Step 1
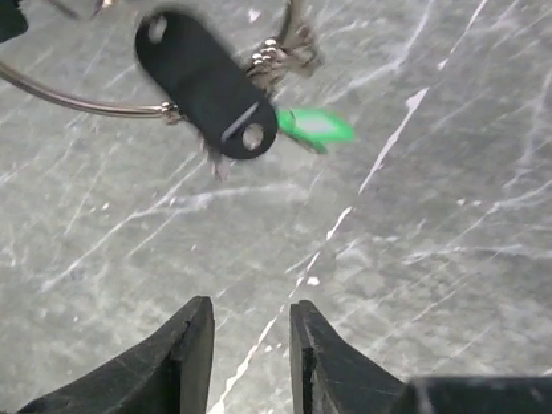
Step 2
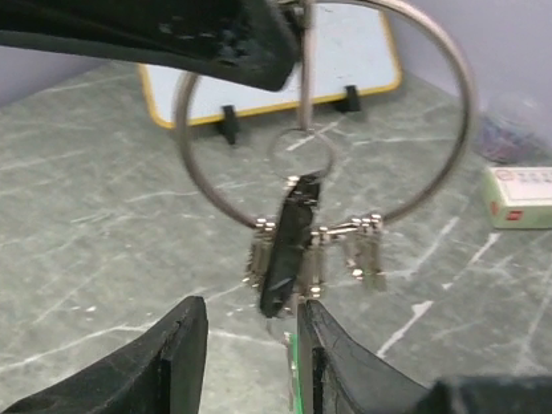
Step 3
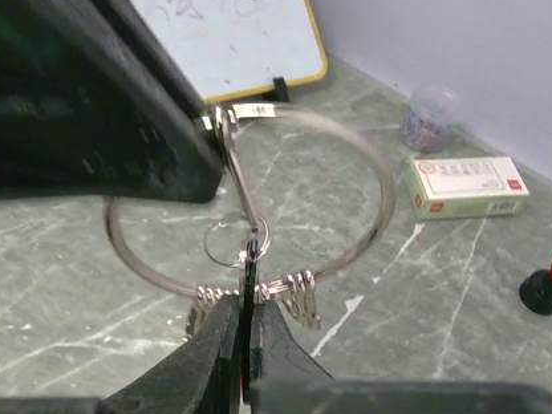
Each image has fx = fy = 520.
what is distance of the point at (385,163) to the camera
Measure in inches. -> ~23.3 inches
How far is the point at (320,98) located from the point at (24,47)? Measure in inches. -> ~22.8 inches
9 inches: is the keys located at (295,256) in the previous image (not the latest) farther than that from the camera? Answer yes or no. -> No
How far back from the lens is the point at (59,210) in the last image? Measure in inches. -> ~19.7 inches
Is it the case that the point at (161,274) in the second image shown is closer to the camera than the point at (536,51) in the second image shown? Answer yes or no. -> Yes
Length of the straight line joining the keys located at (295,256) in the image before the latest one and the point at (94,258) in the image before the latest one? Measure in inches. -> ~13.8 inches
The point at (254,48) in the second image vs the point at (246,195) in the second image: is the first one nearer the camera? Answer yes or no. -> Yes
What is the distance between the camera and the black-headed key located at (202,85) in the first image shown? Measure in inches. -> ~5.7 inches
